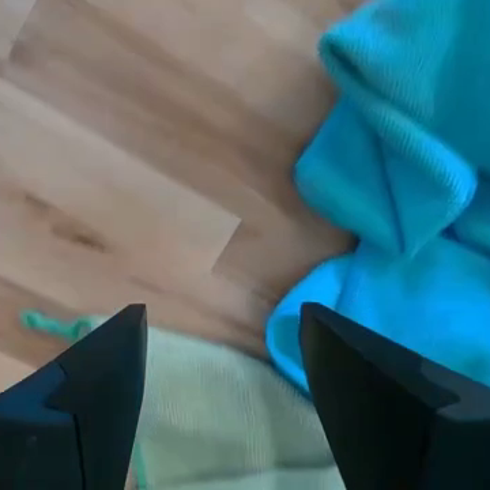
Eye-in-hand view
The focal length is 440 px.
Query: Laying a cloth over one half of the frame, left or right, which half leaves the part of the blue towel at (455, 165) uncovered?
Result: left
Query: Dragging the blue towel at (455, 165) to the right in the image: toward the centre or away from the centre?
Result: away from the centre
